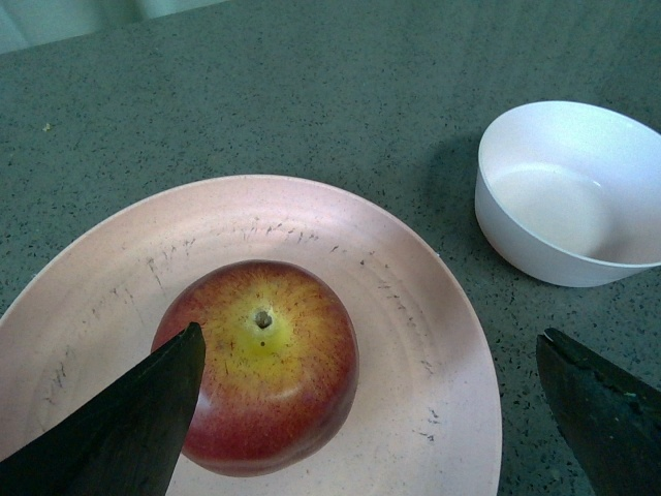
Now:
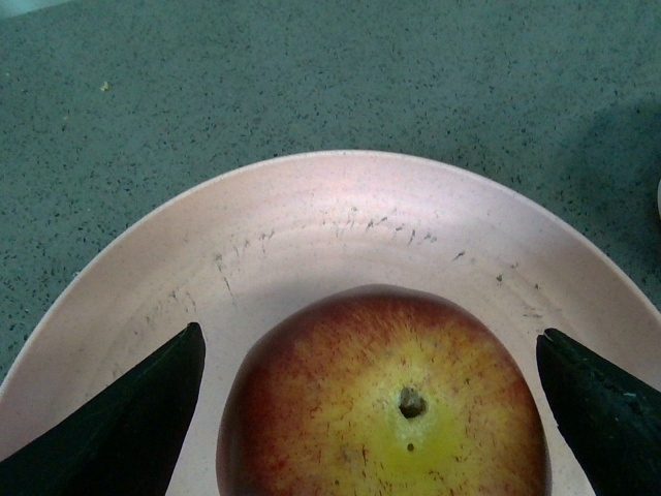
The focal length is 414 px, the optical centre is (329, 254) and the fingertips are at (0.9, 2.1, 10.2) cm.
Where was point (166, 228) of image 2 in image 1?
[107, 240]
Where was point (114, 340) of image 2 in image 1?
[65, 327]
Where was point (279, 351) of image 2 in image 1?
[184, 298]
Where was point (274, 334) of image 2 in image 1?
[183, 292]
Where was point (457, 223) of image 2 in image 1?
[331, 225]
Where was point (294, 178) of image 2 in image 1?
[209, 197]
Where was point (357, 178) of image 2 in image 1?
[257, 195]
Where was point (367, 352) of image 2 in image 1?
[236, 291]
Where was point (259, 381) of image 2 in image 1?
[172, 316]
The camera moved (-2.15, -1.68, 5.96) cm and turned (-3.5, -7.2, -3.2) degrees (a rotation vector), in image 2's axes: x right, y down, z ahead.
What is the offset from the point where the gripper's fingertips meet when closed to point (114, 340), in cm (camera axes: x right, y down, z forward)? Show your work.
Match in image 1: (65, 327)
Lens distortion: small
Corrected for the turn = (65, 327) rotated by (3.5, 7.2, 3.2) degrees = (132, 285)
Parallax in y = 285 - 340 = -55 px
Pixels from centre = 285 - 254 = 31 px
Depth = (focal length · move down - pixels from centre · move ahead) / parallax = (414 · (-1.68) - 31 · 5.96) / (-55) = (-695.52 - 184.76) / (-55) = -880.28 / (-55) = 16.0 cm
Right of the camera = (x - centre x) · depth / focal length = (114 - 329) · 16.0 / 414 = -8.3 cm
Down from the camera = (y - centre y) · depth / focal length = (340 - 254) · 16.0 / 414 = 3.3 cm
From the fingertips = (right, down, depth) - fingertips = (-8.3, 3.3, 16.0) - (0.9, 2.1, 10.2) = (-9.2, 1.2, 5.8) cm
Would the fingertips close on that exact spot? no
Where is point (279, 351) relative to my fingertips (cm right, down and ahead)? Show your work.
Match in image 1: (184, 298)
Lens distortion: small
Corrected for the turn = (184, 298) rotated by (3.5, 7.2, 3.2) degrees = (239, 265)
Parallax in y = 265 - 351 = -86 px
Pixels from centre = 265 - 254 = 11 px
Depth = (focal length · move down - pixels from centre · move ahead) / parallax = (414 · (-1.68) - 11 · 5.96) / (-86) = (-695.52 - 65.56) / (-86) = -761.08 / (-86) = 8.8 cm
Right of the camera = (x - centre x) · depth / focal length = (279 - 329) · 8.8 / 414 = -1.1 cm
Down from the camera = (y - centre y) · depth / focal length = (351 - 254) · 8.8 / 414 = 2.1 cm
From the fingertips = (right, down, depth) - fingertips = (-1.1, 2.1, 8.8) - (0.9, 2.1, 10.2) = (-2.0, 0.0, -1.4) cm
Would the fingertips close on that exact spot? yes
